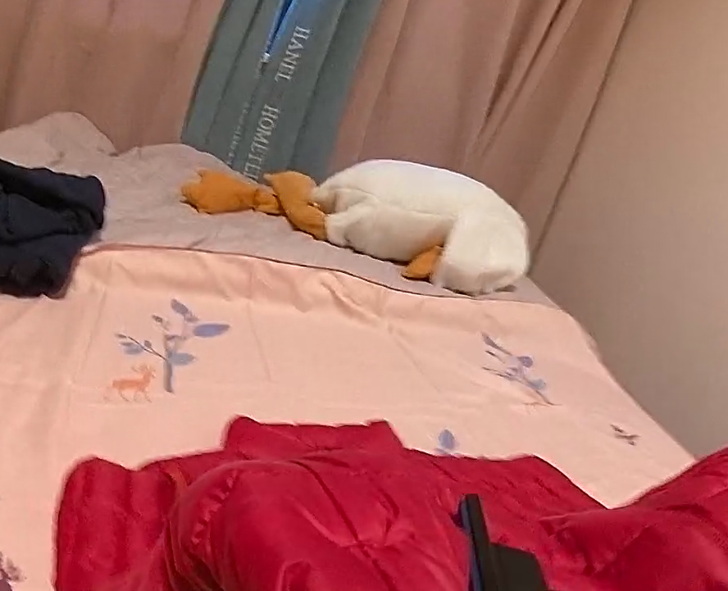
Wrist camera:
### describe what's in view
A bed with a printed cover, a red puffy garment in front, a dark garment at the left and a white and orange plush toy lying near the curtains.

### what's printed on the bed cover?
bluish leafy sprigs and a small orange deer

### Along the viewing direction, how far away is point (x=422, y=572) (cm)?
7.4 centimetres

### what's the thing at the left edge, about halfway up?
a dark navy piece of clothing

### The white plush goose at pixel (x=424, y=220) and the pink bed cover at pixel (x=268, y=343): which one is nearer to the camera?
the pink bed cover

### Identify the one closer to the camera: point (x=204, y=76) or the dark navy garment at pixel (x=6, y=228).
the dark navy garment at pixel (x=6, y=228)

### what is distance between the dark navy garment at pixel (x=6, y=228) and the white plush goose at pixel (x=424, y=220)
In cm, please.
77.8 centimetres

